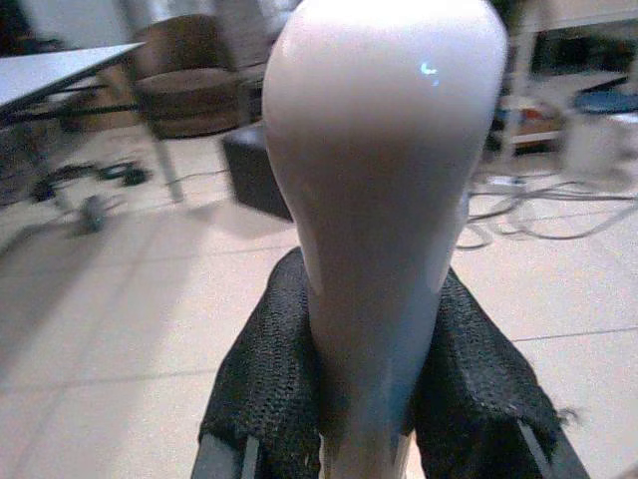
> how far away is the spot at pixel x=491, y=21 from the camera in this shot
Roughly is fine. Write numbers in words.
six centimetres
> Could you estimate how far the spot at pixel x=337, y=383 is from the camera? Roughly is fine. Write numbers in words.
six centimetres
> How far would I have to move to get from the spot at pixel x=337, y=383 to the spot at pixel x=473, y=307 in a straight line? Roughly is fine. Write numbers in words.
three centimetres
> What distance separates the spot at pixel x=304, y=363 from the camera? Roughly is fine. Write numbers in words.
six centimetres
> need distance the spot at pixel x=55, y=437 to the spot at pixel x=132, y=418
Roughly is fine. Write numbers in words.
seventeen centimetres
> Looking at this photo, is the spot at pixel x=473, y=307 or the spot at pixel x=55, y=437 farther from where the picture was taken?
the spot at pixel x=55, y=437
